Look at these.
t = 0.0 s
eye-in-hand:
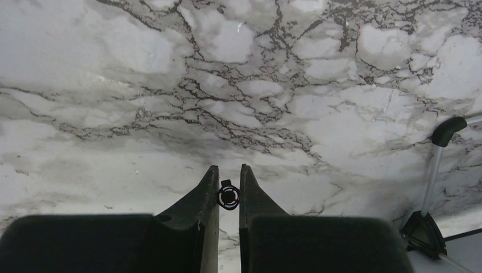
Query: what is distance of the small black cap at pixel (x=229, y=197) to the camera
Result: Around 5.5 inches.
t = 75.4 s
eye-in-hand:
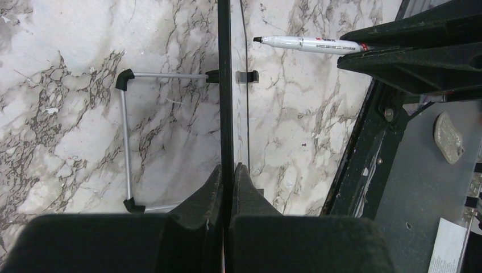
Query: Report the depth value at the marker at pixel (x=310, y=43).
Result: Around 6.7 inches.
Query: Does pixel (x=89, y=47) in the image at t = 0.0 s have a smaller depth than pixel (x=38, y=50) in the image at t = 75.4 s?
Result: Yes.
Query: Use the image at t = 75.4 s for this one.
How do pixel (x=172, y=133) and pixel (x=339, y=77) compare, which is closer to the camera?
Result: Pixel (x=172, y=133).
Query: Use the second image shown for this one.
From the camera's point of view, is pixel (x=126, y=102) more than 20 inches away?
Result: No.
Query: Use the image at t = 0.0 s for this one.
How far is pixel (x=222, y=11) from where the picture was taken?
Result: Around 4.6 inches.
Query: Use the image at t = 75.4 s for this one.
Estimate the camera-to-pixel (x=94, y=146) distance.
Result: Around 10.1 inches.
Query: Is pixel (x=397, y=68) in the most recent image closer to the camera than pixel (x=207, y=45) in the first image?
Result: No.
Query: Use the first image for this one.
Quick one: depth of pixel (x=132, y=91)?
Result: Around 5.1 inches.
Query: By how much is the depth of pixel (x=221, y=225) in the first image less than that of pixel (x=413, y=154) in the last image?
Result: 13.8 inches.
